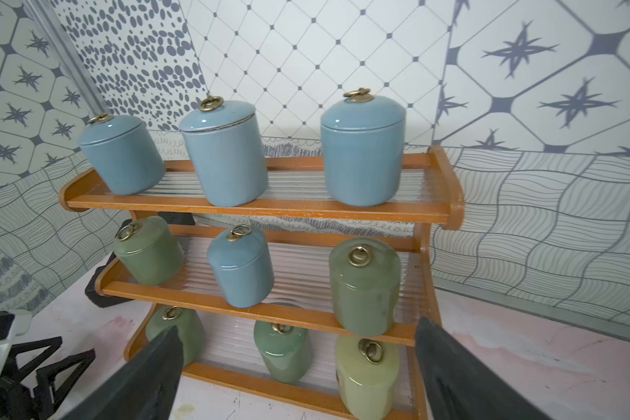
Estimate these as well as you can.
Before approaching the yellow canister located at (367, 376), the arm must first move 8 centimeters right and 21 centimeters down.
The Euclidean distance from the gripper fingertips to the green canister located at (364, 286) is 15 centimeters.
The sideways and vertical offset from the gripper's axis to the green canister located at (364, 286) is 6 centimeters right and 9 centimeters down.
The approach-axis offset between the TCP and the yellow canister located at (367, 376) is 11 centimeters.
